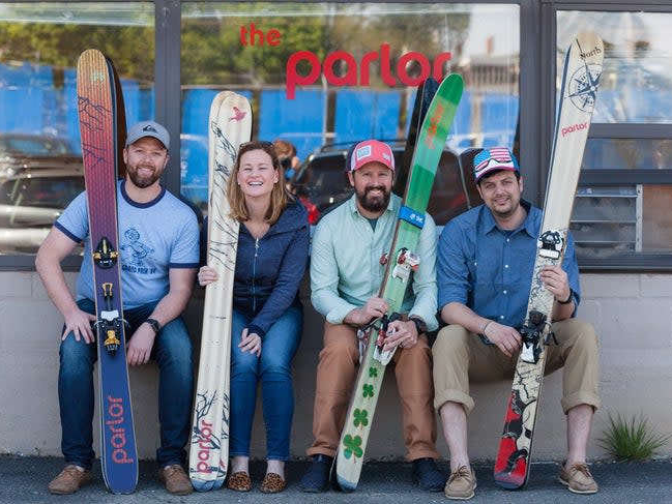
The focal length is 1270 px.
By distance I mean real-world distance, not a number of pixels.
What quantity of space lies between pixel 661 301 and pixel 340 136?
1843 millimetres

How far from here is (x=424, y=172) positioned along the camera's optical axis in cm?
514

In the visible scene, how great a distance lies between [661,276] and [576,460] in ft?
3.69

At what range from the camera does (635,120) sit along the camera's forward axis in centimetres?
558

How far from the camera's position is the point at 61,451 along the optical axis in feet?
17.2

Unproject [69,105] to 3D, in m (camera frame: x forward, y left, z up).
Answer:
(5.97, 1.25, 0.69)

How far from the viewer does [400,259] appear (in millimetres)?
4928

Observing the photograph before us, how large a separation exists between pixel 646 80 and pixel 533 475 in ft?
6.00

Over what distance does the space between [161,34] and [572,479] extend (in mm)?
2569

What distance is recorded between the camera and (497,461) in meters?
4.82

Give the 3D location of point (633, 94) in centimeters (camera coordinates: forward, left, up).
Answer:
(562, -131, 69)

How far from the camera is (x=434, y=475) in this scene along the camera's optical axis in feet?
15.7

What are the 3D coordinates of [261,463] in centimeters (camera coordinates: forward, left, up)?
(539, 32, -90)

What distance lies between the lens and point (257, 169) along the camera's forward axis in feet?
16.4

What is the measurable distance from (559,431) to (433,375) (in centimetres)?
88

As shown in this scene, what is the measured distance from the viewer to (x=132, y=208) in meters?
5.07

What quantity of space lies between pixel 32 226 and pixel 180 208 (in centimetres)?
97

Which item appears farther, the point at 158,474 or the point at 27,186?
the point at 27,186

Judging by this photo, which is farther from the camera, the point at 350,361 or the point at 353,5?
the point at 353,5

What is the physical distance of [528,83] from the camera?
5573 mm
